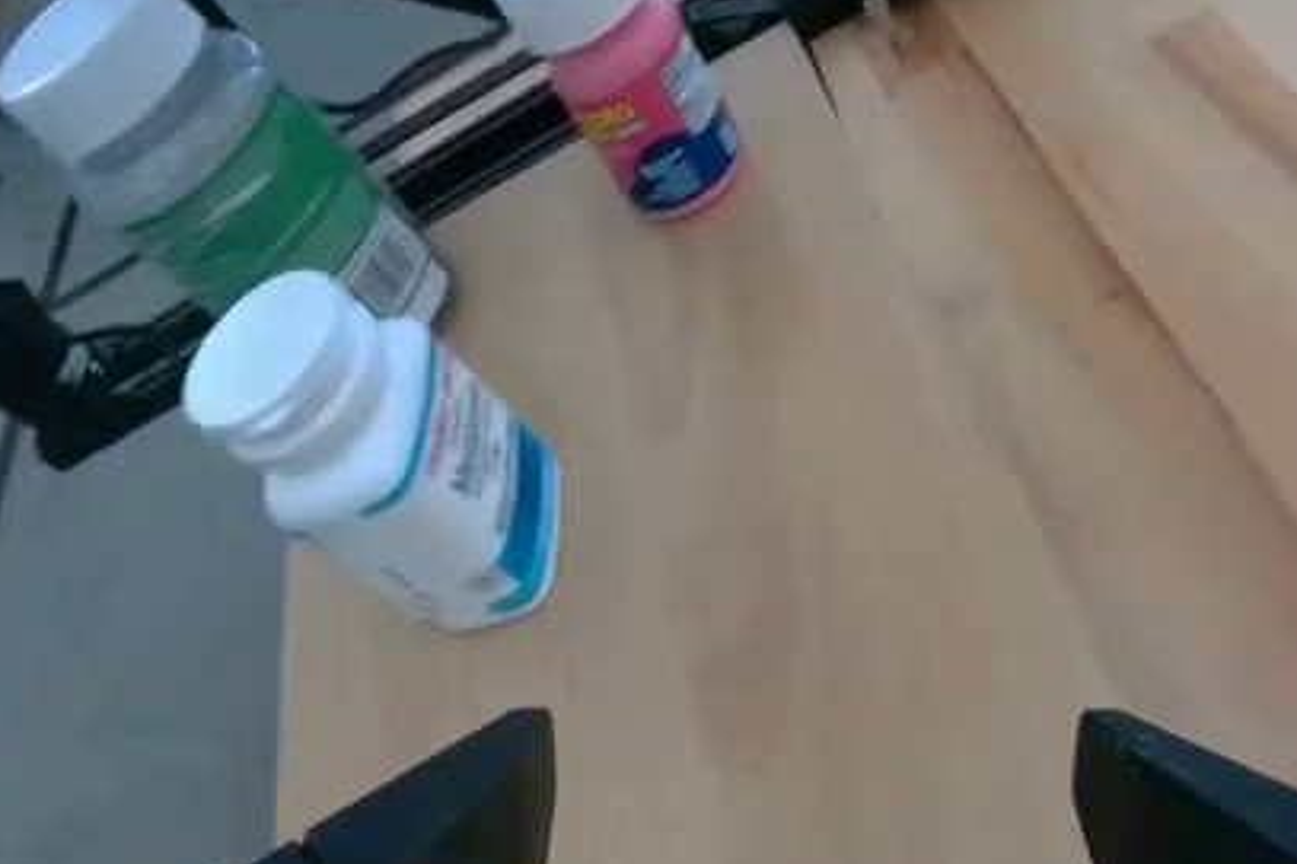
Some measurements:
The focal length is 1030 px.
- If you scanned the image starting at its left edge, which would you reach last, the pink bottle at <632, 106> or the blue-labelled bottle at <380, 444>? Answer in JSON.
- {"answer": "the pink bottle"}
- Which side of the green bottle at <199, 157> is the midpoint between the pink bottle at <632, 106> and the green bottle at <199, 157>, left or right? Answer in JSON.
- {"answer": "right"}
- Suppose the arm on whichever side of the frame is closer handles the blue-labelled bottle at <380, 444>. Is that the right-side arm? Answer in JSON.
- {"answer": "no"}
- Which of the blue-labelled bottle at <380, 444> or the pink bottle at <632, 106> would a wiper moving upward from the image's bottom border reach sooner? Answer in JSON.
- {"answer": "the blue-labelled bottle"}
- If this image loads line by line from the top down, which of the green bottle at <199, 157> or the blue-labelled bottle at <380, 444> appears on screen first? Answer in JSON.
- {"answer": "the green bottle"}
